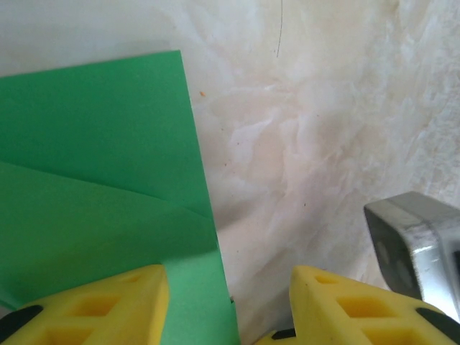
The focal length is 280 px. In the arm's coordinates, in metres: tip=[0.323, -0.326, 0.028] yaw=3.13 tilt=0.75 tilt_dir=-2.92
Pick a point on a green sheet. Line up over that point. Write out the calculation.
Green sheet: at (93, 165)
Going straight down, the gripper lands at: (203, 260)
Gap right in the image ≈ -0.033 m
Gap up in the image ≈ 0.042 m
Image right, in the arm's axes = (cos(yaw), sin(yaw)) = (cos(3.13), sin(3.13)) = (-1.000, 0.012)
Image up, in the arm's axes = (-sin(yaw), cos(yaw)) = (-0.012, -1.000)
Move = gap right × image right + gap up × image up = -0.033 × (-1.000, 0.012) + 0.042 × (-0.012, -1.000) = (0.032, -0.042) m
New position = tip + move = (0.323, -0.326) + (0.032, -0.042) = (0.355, -0.368) m
Length of the move = √(0.032² + (-0.042)²) = 0.053 m
Lined up to begin with (within 0.02 m)? 0.053 ≥ 0.02, so no
